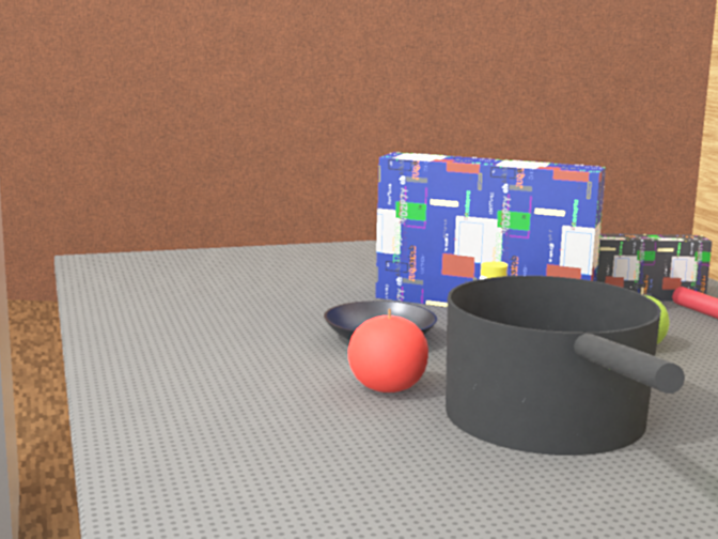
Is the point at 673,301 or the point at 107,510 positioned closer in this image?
the point at 107,510

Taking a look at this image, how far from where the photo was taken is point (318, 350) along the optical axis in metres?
1.165

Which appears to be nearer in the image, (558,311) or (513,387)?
(513,387)

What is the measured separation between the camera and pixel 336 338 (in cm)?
120.9

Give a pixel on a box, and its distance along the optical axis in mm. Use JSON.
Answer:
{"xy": [482, 221], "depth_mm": 1307}

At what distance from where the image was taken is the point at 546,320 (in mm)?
1067

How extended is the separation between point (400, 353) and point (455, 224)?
361 mm

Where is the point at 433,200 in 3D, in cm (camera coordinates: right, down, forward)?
(9.8, -9.1, 132.5)

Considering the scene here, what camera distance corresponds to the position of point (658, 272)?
139.2 centimetres

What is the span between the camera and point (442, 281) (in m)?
1.345

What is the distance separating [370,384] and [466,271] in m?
0.357

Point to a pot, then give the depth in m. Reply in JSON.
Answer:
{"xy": [552, 369], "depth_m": 0.878}

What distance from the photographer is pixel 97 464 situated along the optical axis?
85.8 cm

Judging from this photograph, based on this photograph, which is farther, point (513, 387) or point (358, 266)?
point (358, 266)

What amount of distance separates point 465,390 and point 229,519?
0.881ft

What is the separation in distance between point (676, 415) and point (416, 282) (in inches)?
17.74

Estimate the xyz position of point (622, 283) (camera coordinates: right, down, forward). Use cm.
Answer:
(36.4, 2.0, 139.5)

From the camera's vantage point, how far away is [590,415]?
890 mm

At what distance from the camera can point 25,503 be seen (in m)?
2.201
